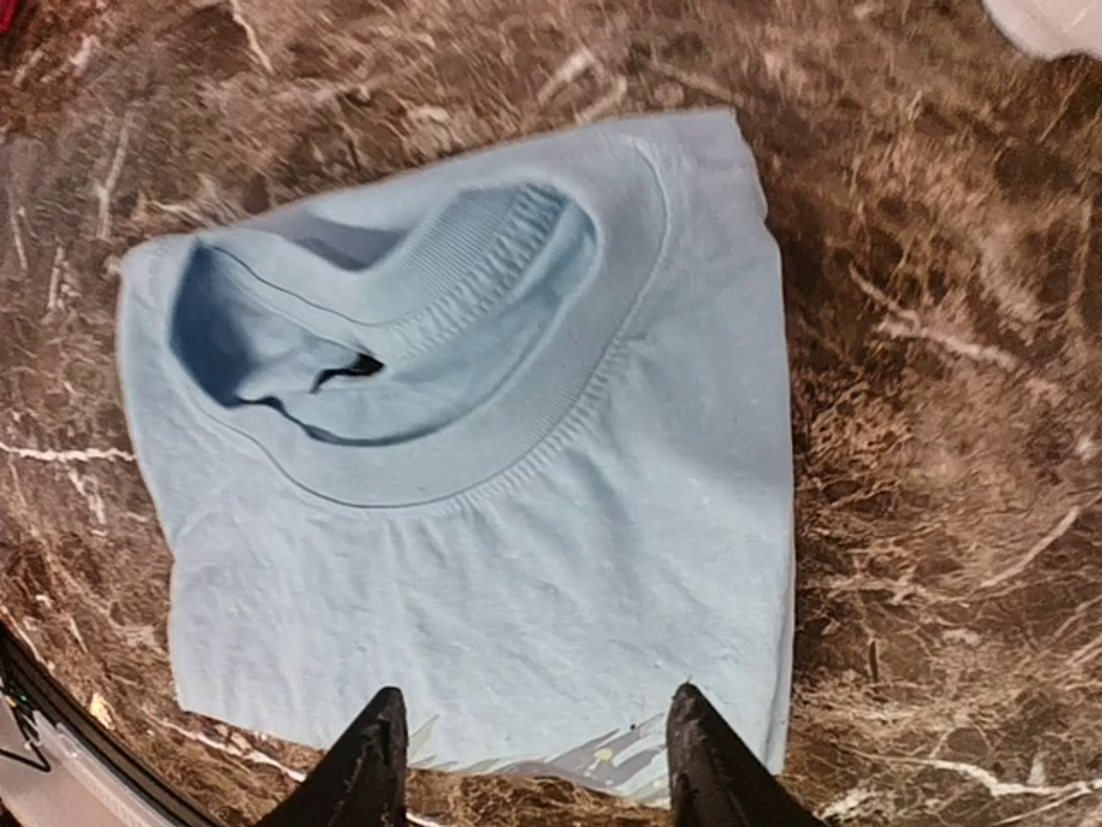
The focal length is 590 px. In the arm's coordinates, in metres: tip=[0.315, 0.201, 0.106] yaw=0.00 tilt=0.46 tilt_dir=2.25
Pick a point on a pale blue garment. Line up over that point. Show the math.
Pale blue garment: at (526, 526)
Spot straight below the gripper: (606, 588)
Offset right in the picture ≈ -0.023 m
Offset up in the picture ≈ 0.015 m
Picture right, in the arm's axes = (cos(yaw), sin(yaw)) = (cos(0.00), sin(0.00)) = (1.000, 0.000)
Picture up, in the arm's axes = (-sin(yaw), cos(yaw)) = (0.000, 1.000)
Move = offset right · picture right + offset up · picture up = -0.023 · (1.000, 0.000) + 0.015 · (0.000, 1.000) = (-0.023, 0.015) m
New position = tip + move = (0.315, 0.201) + (-0.023, 0.015) = (0.292, 0.216) m
Distance to move = √((-0.023)² + 0.015²) = 0.027 m
Already lined up (within 0.02 m)? 0.027 ≥ 0.02, so no
